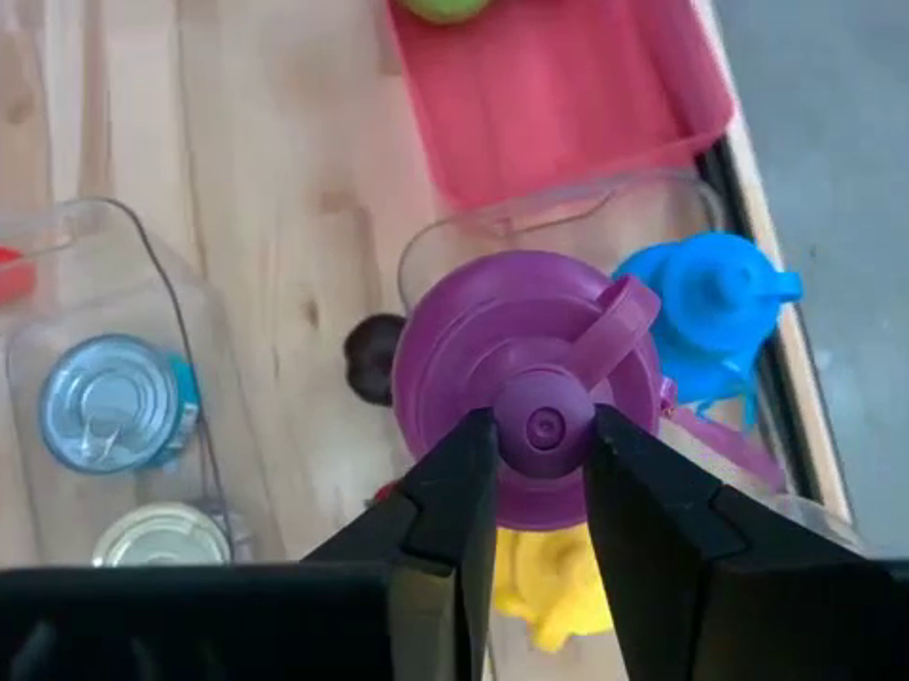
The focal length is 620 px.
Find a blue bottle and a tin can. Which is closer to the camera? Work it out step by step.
Blue bottle: at (716, 282), depth ≈ 22.0 cm
Tin can: at (120, 405), depth ≈ 36.7 cm
Comparison: 22.0 < 36.7
Answer: blue bottle
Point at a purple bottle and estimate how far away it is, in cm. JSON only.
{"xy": [527, 339], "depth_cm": 11.8}
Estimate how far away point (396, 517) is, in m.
0.07
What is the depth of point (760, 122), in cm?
134.0
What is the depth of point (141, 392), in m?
0.37
